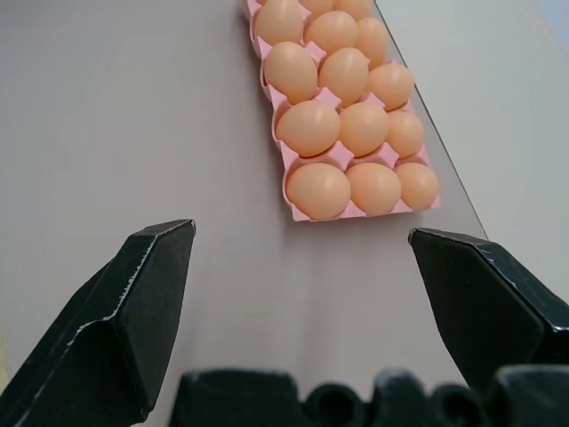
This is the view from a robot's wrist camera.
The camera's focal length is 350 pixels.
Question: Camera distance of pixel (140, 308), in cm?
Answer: Depth: 6.4 centimetres.

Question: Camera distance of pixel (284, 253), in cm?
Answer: Depth: 24.0 centimetres.

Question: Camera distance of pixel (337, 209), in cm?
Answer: Depth: 23.1 centimetres.

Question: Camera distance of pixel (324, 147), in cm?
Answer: Depth: 24.7 centimetres.

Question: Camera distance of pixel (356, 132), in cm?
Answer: Depth: 25.8 centimetres.

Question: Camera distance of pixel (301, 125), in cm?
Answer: Depth: 24.0 centimetres.

